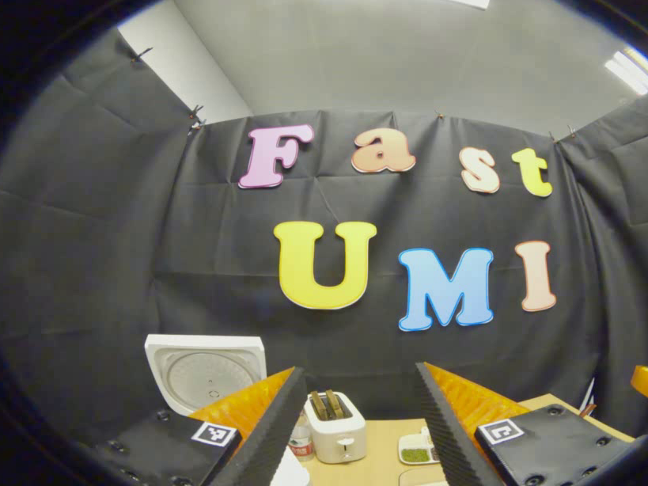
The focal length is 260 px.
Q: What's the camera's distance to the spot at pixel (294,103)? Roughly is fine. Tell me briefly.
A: 2446 millimeters or so.
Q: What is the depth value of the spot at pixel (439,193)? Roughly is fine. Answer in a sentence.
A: The camera is 926 millimeters from the spot at pixel (439,193).
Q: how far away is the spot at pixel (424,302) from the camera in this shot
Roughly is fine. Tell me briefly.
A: 834 millimeters or so.
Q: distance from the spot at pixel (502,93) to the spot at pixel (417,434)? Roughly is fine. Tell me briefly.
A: Just about 3037 millimeters.
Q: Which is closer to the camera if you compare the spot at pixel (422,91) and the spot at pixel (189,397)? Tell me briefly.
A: the spot at pixel (189,397)
